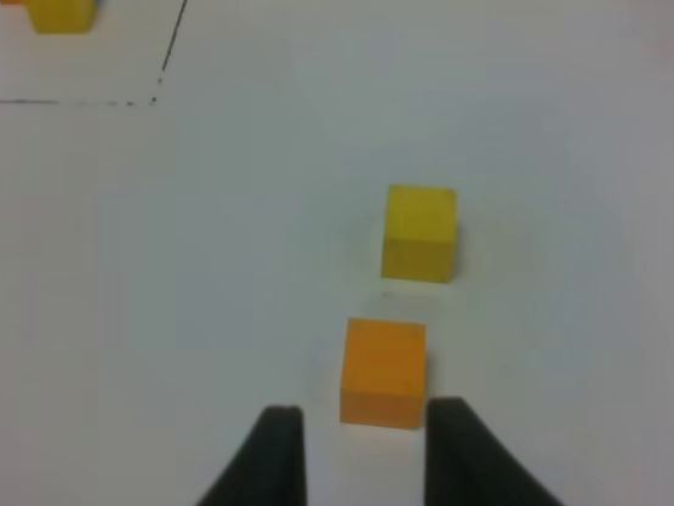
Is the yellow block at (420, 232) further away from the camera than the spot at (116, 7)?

No

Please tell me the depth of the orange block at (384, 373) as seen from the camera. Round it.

Roughly 0.36 m

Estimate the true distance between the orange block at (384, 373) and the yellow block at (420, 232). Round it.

Roughly 0.09 m

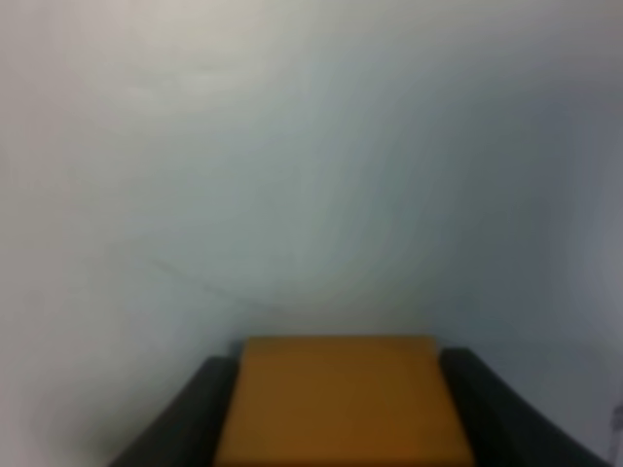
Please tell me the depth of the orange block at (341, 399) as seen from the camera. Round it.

Roughly 0.11 m

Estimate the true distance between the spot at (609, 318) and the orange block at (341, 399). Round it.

Roughly 0.06 m

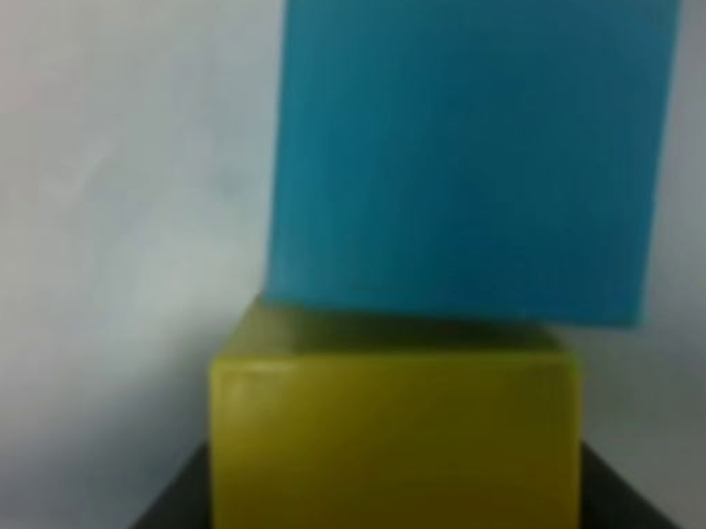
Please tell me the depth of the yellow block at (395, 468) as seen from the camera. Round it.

Roughly 0.10 m

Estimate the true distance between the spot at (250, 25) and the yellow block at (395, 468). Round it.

Roughly 0.07 m

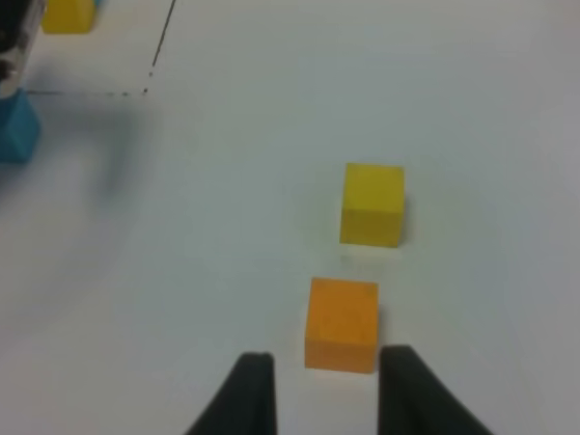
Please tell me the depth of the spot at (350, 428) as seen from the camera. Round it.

Roughly 0.36 m

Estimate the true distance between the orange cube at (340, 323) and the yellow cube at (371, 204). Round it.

Roughly 0.09 m

